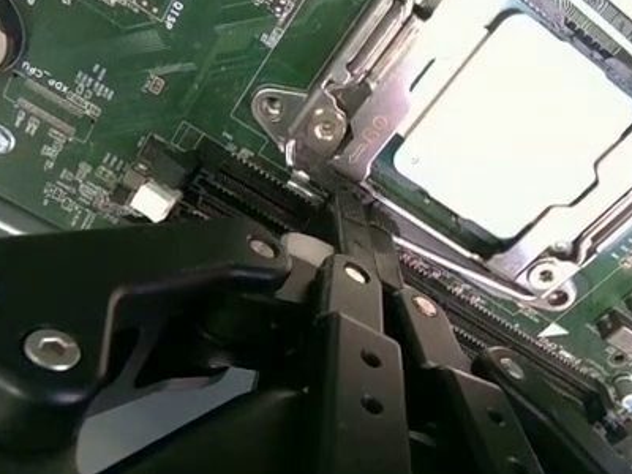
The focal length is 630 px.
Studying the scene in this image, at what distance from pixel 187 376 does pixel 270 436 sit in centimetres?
3.1

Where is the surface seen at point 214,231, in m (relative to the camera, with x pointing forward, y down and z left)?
(0.108, -0.001, 0.018)

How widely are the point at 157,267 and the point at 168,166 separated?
52 mm

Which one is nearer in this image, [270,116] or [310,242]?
[310,242]

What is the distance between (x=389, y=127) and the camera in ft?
0.467

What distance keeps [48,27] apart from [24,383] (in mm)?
104

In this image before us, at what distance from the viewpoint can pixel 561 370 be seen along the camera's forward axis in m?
0.182

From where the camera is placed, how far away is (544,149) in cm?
14.3

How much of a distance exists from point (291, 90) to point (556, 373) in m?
0.112

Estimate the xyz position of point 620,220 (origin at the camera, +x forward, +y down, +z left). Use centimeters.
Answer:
(15.5, -0.4, -7.5)

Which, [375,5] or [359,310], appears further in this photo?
[375,5]

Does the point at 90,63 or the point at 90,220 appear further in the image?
the point at 90,220

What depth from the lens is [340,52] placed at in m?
0.138

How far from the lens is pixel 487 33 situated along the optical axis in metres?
0.131

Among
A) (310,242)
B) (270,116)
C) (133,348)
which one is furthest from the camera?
(270,116)

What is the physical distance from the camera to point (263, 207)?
0.159 m

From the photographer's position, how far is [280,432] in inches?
3.11

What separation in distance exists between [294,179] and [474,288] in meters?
0.059

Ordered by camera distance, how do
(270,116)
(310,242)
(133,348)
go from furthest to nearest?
(270,116)
(310,242)
(133,348)

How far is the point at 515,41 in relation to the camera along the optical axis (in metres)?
0.130

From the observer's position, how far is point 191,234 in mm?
104

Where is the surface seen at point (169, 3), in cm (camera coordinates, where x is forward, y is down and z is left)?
(13.8, -5.1, 3.2)

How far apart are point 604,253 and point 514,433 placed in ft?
0.301
